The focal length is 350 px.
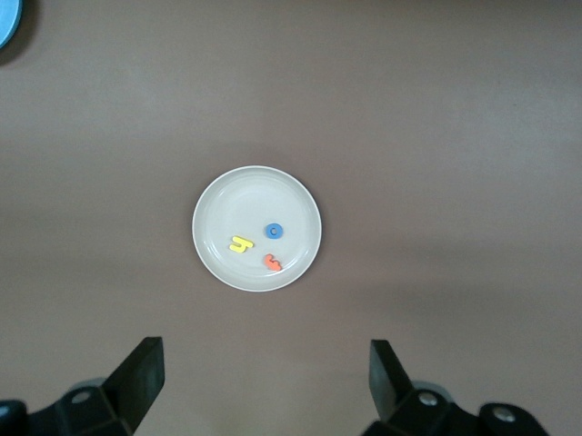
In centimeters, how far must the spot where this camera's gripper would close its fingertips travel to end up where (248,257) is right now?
41.1

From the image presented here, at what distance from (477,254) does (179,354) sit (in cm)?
53.0

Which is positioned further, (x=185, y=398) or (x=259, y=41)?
(x=185, y=398)

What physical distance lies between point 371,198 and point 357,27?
25.3cm

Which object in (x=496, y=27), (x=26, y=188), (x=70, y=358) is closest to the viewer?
(x=496, y=27)

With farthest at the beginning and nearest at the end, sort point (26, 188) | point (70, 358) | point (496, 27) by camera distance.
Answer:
point (70, 358) → point (26, 188) → point (496, 27)

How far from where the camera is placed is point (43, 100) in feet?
1.764

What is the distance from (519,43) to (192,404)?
31.21 inches

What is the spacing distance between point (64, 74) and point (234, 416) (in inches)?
25.00

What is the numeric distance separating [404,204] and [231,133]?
291mm

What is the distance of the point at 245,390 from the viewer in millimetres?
621

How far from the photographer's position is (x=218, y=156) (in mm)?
548

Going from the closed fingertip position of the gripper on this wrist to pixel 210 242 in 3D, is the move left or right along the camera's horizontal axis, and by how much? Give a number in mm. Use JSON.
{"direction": "left", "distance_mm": 121}

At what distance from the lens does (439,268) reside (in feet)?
1.877

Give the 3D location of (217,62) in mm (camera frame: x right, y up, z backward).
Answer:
(-113, 235, -522)

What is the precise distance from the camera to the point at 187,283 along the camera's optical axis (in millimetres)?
587

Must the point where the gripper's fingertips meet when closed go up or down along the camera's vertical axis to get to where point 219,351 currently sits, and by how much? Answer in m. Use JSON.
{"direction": "down", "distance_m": 0.170}

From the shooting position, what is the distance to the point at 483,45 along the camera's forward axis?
0.511m

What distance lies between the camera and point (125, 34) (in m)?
0.518

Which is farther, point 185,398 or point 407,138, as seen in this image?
point 185,398

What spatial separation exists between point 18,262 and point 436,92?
0.727 metres

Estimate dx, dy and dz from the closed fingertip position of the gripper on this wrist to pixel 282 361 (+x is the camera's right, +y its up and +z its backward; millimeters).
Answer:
(-8, -186, -445)

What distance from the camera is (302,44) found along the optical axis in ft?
1.691

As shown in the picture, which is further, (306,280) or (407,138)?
(306,280)

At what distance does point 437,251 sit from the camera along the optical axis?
1.861 ft

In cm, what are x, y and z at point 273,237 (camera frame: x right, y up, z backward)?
(-3.2, -2.9, -56.2)

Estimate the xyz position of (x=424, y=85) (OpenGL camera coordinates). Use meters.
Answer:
(0.196, 0.200, -0.523)
